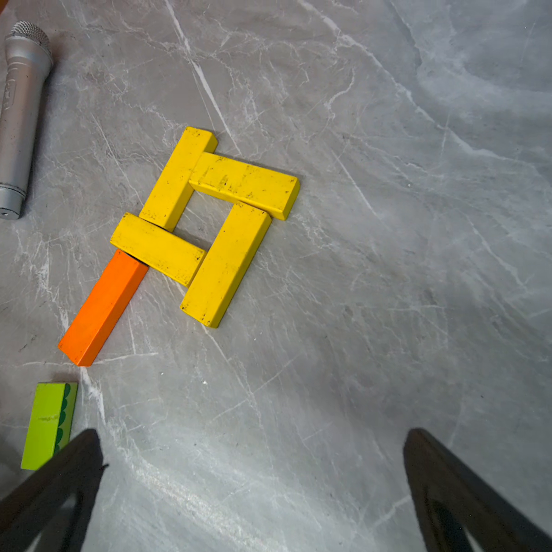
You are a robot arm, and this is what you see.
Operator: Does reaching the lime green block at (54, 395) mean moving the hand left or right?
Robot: left
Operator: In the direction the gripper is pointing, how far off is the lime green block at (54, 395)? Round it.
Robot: 11 cm
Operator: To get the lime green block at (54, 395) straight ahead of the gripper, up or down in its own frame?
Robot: down
